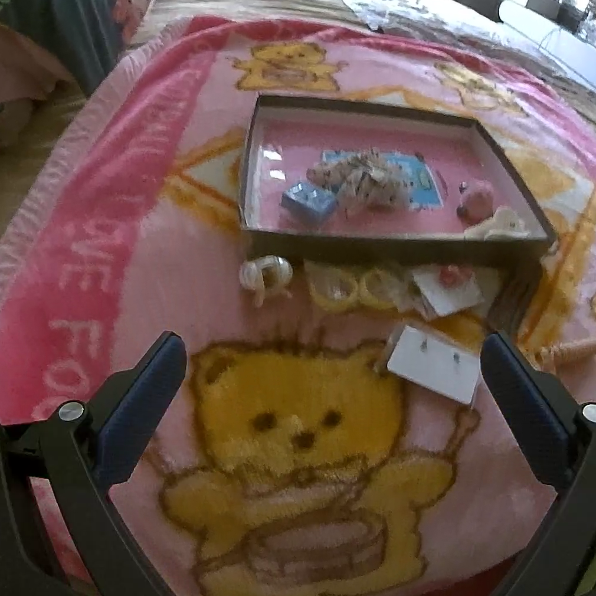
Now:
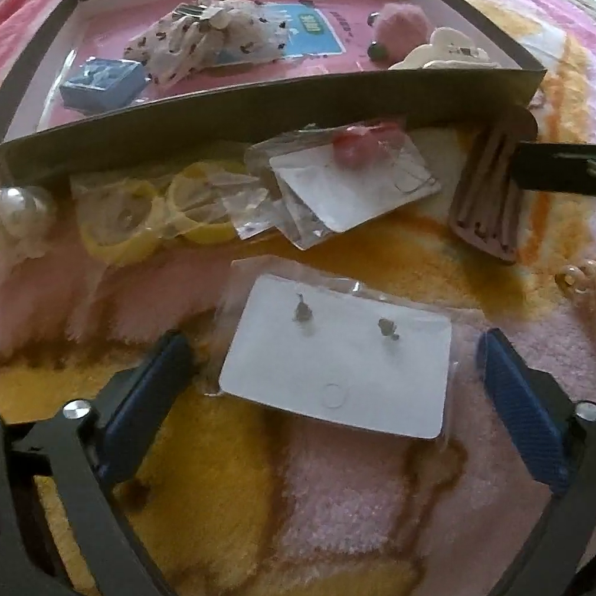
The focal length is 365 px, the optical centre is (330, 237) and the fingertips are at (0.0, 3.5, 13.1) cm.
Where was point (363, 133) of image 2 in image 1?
[455, 270]
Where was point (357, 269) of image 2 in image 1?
[444, 332]
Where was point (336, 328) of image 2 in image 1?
[436, 353]
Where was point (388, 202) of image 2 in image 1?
[462, 305]
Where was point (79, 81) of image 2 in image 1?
[298, 196]
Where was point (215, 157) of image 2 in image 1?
[383, 268]
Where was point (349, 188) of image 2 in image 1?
[446, 296]
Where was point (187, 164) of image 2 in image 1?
[369, 269]
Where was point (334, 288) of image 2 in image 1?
[437, 337]
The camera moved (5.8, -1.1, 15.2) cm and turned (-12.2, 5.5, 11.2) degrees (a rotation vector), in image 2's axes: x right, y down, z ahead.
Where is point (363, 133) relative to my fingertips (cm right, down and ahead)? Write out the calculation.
Match in image 1: (455, 270)
Lens distortion: too large to triangulate
Depth by eye ≈ 13.4 cm
Right of the camera = (x - centre x) · depth / focal length = (363 - 330) · 13.4 / 365 = 1.2 cm
Down from the camera = (y - centre y) · depth / focal length = (133 - 237) · 13.4 / 365 = -3.8 cm
Offset = (right, down, depth) - fingertips = (1.2, -3.8, 13.4) - (0.0, 3.5, 13.1) = (1.2, -7.3, 0.3) cm
Would the fingertips close on that exact spot? no
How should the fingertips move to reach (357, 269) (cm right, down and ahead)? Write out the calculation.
Match in image 1: (444, 332)
Lens distortion: too large to triangulate
Depth by eye ≈ 12.6 cm
Right of the camera = (x - centre x) · depth / focal length = (357 - 330) · 12.6 / 365 = 0.9 cm
Down from the camera = (y - centre y) · depth / focal length = (269 - 237) · 12.6 / 365 = 1.1 cm
Offset = (right, down, depth) - fingertips = (0.9, 1.1, 12.6) - (0.0, 3.5, 13.1) = (0.9, -2.4, -0.5) cm
Would the fingertips close on that exact spot? no
